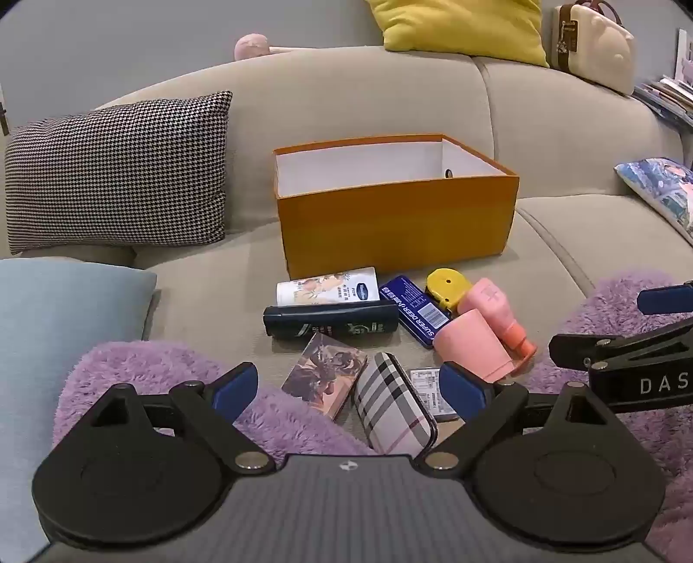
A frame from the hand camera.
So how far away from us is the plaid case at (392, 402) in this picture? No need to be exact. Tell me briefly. Maybe 24 centimetres.
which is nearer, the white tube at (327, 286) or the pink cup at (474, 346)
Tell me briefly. That would be the pink cup.
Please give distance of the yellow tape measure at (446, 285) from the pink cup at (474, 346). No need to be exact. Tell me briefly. Just about 10 centimetres.
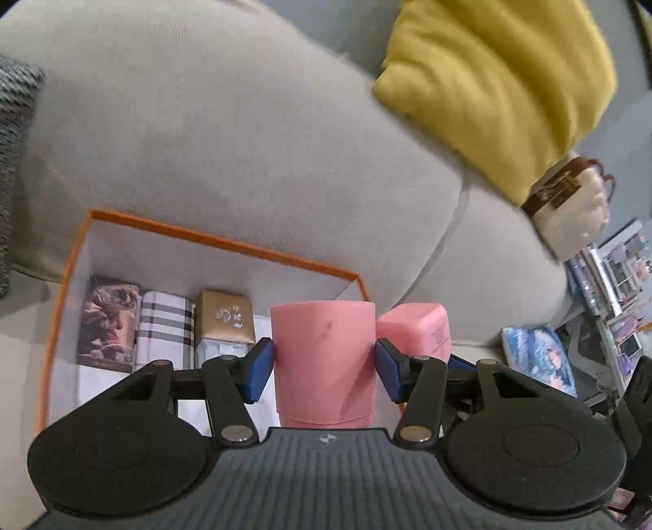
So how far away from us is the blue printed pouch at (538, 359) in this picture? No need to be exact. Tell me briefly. Maybe 54 centimetres.
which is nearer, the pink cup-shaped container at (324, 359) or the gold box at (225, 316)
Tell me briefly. That would be the pink cup-shaped container.
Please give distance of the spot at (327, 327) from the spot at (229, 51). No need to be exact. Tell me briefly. Just about 22 centimetres.
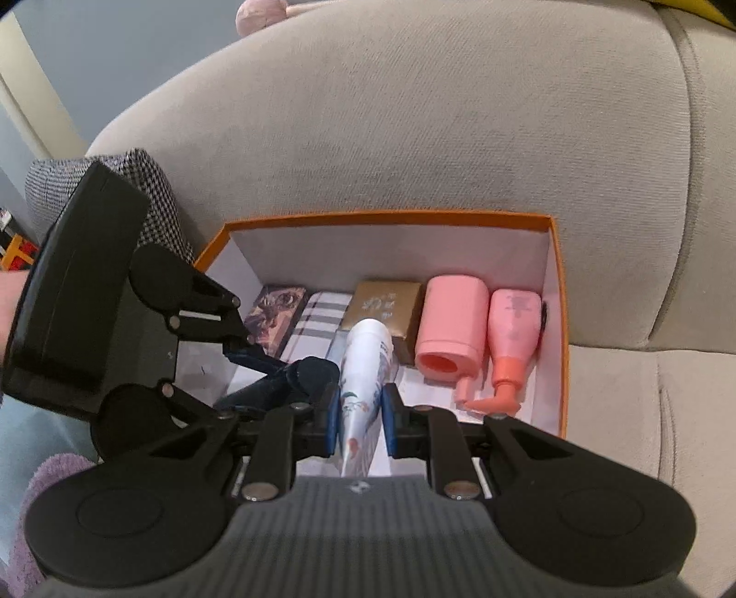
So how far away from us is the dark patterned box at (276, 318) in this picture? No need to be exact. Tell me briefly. Maybe 33 centimetres.
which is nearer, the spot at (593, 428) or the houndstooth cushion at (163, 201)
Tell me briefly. That would be the spot at (593, 428).
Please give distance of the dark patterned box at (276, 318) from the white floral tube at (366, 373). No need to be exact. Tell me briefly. Just about 21 centimetres.
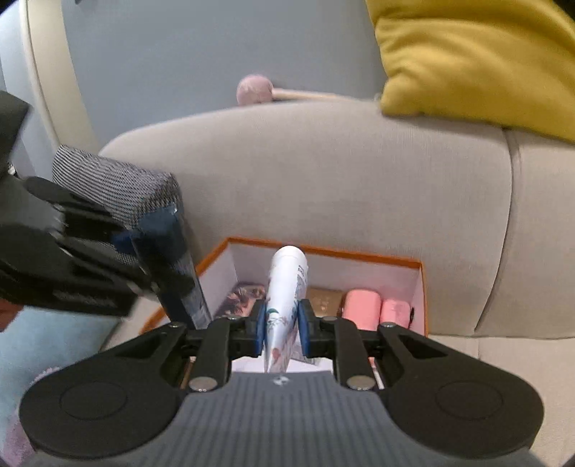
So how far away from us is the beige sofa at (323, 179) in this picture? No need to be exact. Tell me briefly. Maybe 32 centimetres.
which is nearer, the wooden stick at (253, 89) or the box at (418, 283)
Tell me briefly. That would be the box.
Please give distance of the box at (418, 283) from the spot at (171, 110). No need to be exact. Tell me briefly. Just about 61 centimetres.
